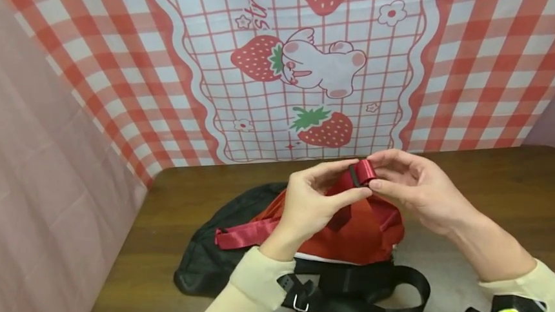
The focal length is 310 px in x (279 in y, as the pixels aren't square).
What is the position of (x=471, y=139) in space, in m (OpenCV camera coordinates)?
(0.457, -0.044, 0.751)

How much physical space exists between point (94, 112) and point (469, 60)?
751 mm

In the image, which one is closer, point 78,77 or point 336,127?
point 78,77

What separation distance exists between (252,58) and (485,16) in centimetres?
41.0

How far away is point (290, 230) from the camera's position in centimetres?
40.9

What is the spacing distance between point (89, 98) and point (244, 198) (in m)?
0.402

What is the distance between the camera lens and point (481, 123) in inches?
28.06

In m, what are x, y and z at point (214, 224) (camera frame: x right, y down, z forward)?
(-0.138, 0.166, 0.687)

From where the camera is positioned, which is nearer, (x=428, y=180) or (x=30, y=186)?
(x=428, y=180)

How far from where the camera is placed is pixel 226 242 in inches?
24.94

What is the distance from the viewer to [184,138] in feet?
2.566

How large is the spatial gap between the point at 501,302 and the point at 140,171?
757 millimetres

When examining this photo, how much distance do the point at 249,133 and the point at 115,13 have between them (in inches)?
14.87

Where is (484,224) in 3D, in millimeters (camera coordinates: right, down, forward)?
(238, 87, 372)

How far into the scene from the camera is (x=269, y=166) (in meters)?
0.883

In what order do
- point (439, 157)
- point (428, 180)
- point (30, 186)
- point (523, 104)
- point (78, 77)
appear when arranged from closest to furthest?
1. point (428, 180)
2. point (30, 186)
3. point (78, 77)
4. point (523, 104)
5. point (439, 157)

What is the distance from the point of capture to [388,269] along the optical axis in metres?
0.554

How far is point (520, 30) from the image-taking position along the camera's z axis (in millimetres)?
550

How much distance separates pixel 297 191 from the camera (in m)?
0.422

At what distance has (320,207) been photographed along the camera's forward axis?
407mm

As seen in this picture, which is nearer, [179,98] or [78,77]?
[78,77]

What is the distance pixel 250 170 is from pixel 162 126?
264mm

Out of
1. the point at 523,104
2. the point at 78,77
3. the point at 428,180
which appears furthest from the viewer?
the point at 523,104
